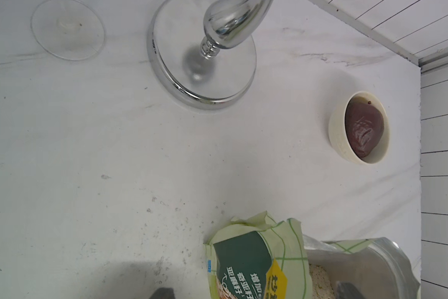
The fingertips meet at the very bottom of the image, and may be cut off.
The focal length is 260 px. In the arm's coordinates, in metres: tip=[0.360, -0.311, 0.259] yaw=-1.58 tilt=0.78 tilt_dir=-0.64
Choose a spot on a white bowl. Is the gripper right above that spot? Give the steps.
White bowl: pixel (338, 137)
Where the gripper would land: (142, 222)
Gap right in the image ≈ 0.268 m
Gap up in the image ≈ 0.105 m
Image right, in the arm's axes = (cos(yaw), sin(yaw)) = (cos(-1.58), sin(-1.58)) = (-0.009, -1.000)
Image up, in the arm's axes = (-sin(yaw), cos(yaw)) = (1.000, -0.009)
Move = gap right · image right + gap up · image up = 0.268 · (-0.009, -1.000) + 0.105 · (1.000, -0.009) = (0.103, -0.269) m
Goal = tip + move = (0.360, -0.311) + (0.103, -0.269) = (0.463, -0.580) m
Length of the move = √(0.103² + (-0.269)²) = 0.288 m
Lined up (within 0.02 m)? 0.288 ≥ 0.02, so no
